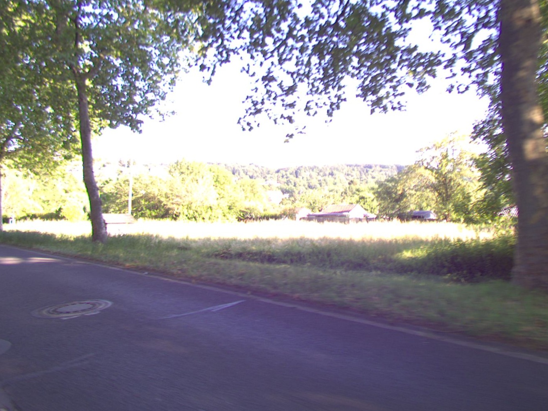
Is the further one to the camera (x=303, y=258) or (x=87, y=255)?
(x=303, y=258)

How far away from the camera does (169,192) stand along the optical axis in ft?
187

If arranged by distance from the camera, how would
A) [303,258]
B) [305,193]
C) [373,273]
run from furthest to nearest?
1. [305,193]
2. [303,258]
3. [373,273]

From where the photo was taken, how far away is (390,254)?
1759 centimetres

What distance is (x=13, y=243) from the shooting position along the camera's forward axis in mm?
16763

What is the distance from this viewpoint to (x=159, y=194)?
63.7m

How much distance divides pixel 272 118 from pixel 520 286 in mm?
10387

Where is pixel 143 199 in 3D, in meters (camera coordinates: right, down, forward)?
(-19.21, -0.86, 62.64)

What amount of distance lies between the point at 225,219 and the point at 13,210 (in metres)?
35.2

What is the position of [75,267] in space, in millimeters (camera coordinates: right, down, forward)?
(-4765, 1467, 10335)

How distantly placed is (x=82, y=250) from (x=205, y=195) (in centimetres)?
4759

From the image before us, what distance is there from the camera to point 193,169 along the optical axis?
69737 millimetres

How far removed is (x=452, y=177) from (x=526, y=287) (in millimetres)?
32181

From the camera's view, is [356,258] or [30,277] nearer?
[30,277]

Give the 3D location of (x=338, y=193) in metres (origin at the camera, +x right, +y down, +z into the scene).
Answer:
(11.75, -2.18, 73.91)

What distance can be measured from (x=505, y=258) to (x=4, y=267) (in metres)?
15.5

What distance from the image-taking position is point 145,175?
63.9m

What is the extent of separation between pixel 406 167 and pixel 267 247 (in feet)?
112

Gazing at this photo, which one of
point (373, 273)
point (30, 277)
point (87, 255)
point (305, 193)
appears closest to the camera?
point (30, 277)

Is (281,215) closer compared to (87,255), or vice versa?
(87,255)

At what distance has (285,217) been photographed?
58296 mm

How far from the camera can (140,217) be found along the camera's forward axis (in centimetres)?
6107

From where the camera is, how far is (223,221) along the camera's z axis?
59.7m
